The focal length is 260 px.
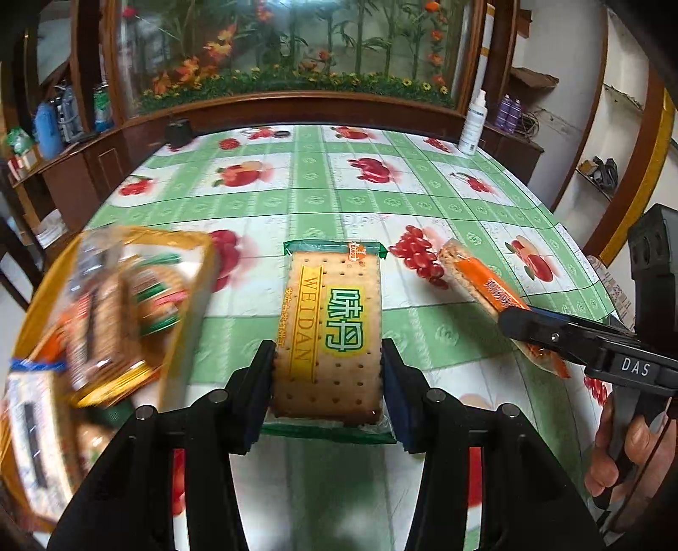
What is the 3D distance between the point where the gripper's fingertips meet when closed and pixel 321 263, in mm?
42

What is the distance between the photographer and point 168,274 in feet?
0.633

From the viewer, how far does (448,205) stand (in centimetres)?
33.6

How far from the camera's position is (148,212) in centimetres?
28.8

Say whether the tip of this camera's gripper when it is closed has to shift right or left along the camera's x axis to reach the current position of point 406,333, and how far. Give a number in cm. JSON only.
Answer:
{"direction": "right", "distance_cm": 6.4}

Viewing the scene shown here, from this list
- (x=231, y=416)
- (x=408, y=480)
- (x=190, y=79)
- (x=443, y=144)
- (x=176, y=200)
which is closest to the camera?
(x=231, y=416)

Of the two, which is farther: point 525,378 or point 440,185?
point 440,185

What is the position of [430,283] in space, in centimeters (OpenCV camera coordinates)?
(9.8, 0.5, 23.2)

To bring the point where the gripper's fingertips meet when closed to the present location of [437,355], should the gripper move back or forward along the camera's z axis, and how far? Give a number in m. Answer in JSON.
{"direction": "forward", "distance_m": 0.054}

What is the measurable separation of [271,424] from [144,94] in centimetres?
148.2

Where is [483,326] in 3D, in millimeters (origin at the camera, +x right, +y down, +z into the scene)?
(143, 44, 203)

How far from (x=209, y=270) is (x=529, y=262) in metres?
0.372

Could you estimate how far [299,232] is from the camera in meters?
0.270

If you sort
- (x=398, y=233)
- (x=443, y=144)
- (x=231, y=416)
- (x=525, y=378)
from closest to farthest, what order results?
(x=231, y=416) < (x=525, y=378) < (x=398, y=233) < (x=443, y=144)

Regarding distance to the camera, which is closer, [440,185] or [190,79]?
[440,185]

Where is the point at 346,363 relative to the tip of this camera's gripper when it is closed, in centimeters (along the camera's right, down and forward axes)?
(0.9, 0.0, -2.9)

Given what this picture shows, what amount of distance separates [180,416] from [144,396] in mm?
119

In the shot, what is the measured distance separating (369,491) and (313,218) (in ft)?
0.862

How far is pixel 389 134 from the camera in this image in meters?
0.526

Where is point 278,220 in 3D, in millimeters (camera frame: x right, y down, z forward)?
(-53, -63, 281)

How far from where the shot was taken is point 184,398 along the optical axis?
14.6 centimetres

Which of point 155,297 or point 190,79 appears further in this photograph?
point 190,79

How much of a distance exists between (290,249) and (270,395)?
0.079 meters

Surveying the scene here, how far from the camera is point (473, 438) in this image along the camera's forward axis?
0.194 feet

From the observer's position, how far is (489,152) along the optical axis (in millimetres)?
1109

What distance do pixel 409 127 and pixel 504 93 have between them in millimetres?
662

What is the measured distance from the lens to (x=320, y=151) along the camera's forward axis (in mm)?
424
